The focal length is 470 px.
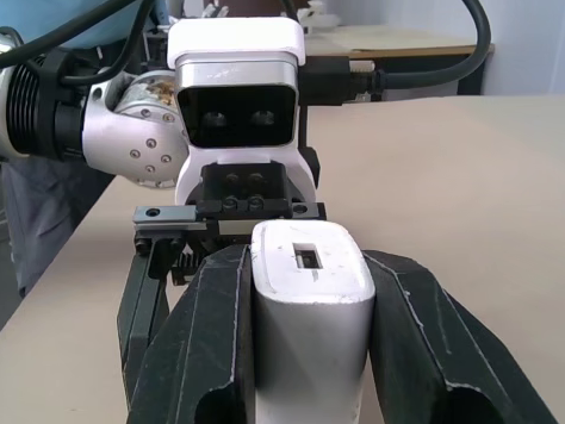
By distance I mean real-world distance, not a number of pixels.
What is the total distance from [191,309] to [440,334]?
0.119ft

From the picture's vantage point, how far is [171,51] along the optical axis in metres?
0.145

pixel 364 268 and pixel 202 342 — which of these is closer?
pixel 202 342

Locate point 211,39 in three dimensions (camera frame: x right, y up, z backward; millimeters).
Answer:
(-22, 54, -145)

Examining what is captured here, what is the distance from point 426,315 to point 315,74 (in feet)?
0.389

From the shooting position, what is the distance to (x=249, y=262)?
8.8 cm

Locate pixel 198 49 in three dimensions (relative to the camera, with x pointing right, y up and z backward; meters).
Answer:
(-0.026, 0.050, -0.143)

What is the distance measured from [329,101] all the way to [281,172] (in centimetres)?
3.2

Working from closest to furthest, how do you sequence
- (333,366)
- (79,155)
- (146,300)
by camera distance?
1. (333,366)
2. (146,300)
3. (79,155)

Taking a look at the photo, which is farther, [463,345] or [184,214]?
[184,214]

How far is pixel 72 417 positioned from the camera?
171 millimetres

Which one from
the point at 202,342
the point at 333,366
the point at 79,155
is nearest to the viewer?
the point at 202,342

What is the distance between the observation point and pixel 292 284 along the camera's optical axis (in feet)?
0.270

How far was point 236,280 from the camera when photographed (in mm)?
78

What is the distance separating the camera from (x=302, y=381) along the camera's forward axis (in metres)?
0.086

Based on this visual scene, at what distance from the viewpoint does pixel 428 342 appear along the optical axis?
65 millimetres

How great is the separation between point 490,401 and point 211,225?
11.7 centimetres

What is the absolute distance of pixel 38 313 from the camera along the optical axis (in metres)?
0.238

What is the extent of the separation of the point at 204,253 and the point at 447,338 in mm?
115

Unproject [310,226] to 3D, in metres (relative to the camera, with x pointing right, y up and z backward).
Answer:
(0.006, -0.003, -0.101)

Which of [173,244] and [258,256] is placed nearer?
[258,256]

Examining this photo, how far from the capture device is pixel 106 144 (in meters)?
0.250

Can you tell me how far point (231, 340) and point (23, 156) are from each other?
0.248m
